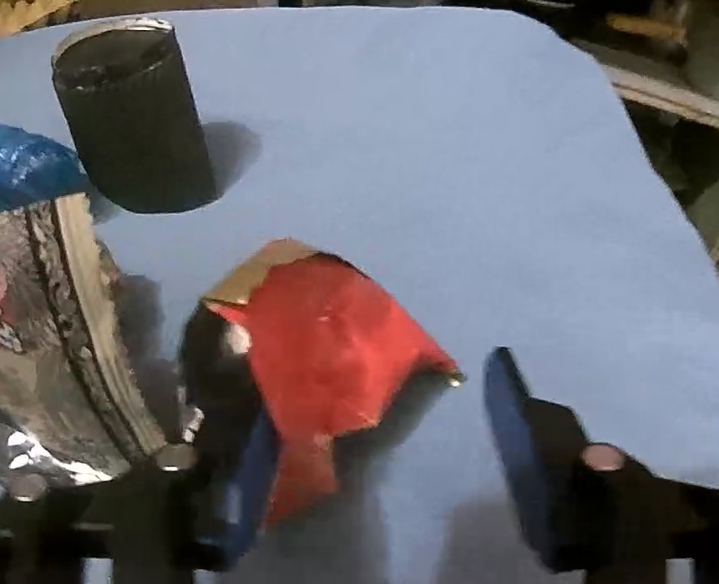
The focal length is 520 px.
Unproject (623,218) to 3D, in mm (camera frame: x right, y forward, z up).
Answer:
(123, 215, 32)

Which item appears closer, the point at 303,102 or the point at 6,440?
the point at 6,440

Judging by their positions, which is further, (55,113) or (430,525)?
(55,113)

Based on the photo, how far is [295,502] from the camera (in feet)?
0.385

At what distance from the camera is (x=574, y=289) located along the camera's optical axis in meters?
0.189

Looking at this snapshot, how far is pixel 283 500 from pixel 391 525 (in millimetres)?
36

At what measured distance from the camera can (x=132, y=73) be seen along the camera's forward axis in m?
0.173

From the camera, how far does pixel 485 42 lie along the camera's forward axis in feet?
1.103

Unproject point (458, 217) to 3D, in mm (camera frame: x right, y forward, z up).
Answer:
(42, 215, 32)

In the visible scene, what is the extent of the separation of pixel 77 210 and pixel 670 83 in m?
0.800

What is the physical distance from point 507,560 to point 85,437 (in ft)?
0.383

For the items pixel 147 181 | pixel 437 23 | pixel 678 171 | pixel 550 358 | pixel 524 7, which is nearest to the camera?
pixel 550 358

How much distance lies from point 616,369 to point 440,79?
0.691ft

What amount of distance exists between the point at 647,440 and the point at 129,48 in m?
0.243

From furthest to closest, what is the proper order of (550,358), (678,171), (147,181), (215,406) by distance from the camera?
(678,171) → (147,181) → (550,358) → (215,406)

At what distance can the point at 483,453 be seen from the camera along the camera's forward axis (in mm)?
147

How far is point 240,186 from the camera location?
0.227 metres

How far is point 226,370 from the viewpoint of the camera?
0.102m

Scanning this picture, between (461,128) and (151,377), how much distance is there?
0.646ft

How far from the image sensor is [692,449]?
0.462ft

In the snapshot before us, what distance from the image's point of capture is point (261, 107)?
27.2cm

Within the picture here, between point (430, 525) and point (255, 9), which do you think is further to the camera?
point (255, 9)

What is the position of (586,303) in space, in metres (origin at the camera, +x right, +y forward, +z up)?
(0.087, 0.184, -0.006)
